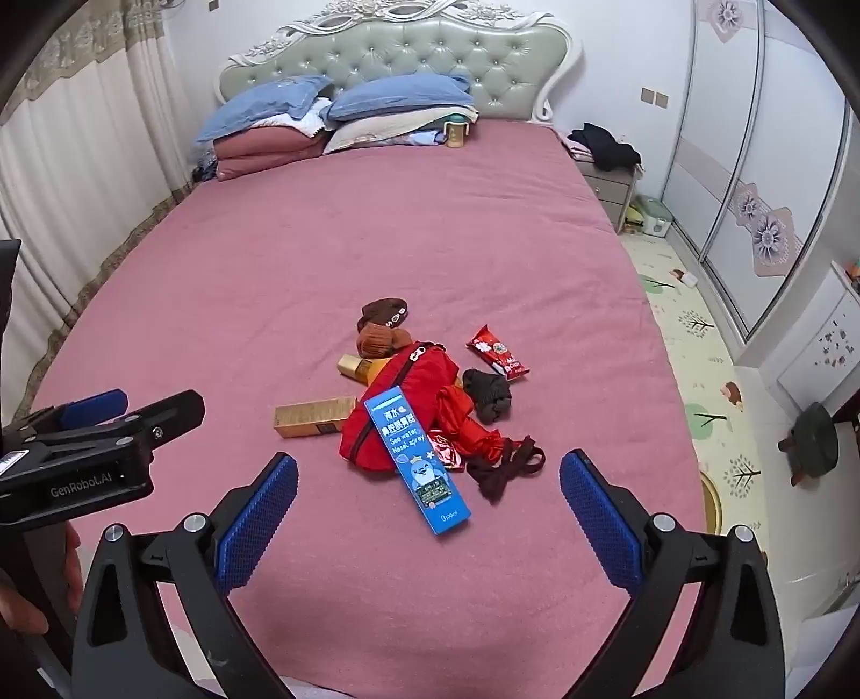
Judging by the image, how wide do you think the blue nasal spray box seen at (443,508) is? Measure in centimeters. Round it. Around 4 centimeters.
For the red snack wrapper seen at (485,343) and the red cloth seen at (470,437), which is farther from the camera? The red snack wrapper.
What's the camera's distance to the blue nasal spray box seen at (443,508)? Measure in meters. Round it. Around 0.34 meters.
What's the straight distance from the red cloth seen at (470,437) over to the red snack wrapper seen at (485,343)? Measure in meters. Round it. Around 0.18 meters.
